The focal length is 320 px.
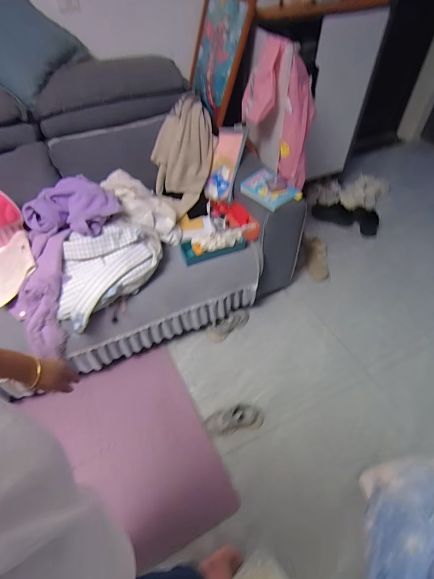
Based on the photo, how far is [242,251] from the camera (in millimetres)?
1399

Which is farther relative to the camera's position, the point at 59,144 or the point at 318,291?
the point at 318,291

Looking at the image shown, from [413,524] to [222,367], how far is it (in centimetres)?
94.8

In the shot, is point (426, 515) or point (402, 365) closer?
point (426, 515)

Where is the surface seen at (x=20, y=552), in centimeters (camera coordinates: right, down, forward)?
(-10.6, 14.3, 17.3)

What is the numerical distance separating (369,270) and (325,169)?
970mm

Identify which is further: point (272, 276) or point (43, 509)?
point (272, 276)

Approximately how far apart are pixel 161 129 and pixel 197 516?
1.624 meters

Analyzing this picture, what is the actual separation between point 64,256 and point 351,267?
1636 millimetres

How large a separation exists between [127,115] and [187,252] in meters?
0.762

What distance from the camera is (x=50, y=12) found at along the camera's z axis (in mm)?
1692

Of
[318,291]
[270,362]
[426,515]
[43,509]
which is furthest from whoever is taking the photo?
[318,291]

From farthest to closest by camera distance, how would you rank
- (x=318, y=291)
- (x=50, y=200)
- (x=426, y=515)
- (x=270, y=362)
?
(x=318, y=291), (x=270, y=362), (x=50, y=200), (x=426, y=515)

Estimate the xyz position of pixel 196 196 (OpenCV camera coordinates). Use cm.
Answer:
(-10.3, -47.7, 163.7)

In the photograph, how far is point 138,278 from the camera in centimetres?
122.8

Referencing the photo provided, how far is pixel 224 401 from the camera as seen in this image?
1420 millimetres

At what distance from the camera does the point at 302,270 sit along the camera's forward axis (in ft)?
6.338

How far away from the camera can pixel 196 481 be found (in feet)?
4.133

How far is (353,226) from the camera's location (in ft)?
7.449

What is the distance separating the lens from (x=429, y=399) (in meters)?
1.414

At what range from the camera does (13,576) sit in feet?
0.539

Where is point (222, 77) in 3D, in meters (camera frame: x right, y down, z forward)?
(0.029, -1.067, 1.606)

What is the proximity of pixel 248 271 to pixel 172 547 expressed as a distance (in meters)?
1.084
